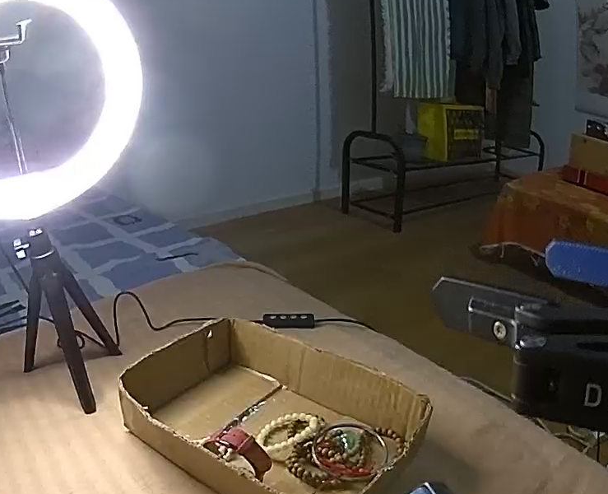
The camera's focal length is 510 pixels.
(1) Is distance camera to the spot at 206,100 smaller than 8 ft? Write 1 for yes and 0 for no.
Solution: 1
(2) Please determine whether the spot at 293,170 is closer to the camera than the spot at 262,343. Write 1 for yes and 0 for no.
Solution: 0
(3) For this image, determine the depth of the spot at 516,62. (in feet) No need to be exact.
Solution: 7
